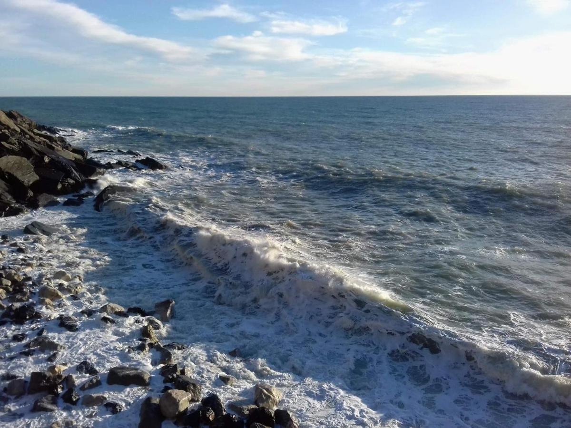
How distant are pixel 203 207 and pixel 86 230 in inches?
200

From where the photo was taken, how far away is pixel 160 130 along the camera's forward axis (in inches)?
1959

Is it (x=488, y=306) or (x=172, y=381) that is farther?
(x=488, y=306)

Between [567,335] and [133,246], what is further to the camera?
[133,246]

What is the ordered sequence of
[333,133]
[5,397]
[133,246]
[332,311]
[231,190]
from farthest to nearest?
[333,133] > [231,190] > [133,246] > [332,311] > [5,397]

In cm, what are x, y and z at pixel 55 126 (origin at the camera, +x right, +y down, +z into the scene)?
(-2619, -999, 4903)

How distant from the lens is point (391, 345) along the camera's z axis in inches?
342

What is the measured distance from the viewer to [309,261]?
38.1 feet

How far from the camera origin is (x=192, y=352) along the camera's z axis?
7887 millimetres

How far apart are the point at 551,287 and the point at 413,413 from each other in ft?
21.2

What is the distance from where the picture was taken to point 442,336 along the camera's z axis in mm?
8586

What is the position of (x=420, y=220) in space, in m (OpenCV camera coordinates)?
(5.25, 0.25, 16.72)

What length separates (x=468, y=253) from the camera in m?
13.2

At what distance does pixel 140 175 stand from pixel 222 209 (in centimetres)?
792

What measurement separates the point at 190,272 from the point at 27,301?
13.0 feet

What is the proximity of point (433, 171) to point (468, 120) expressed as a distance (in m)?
45.8

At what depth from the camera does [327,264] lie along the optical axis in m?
12.1

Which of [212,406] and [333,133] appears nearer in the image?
[212,406]

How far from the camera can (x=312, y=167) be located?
27.1 meters

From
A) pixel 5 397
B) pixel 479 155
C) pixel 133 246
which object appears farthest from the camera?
pixel 479 155

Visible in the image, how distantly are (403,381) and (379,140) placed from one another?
119ft

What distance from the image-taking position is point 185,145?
37594mm

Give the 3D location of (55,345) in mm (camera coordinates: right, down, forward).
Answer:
(-3958, 2276, 7426)
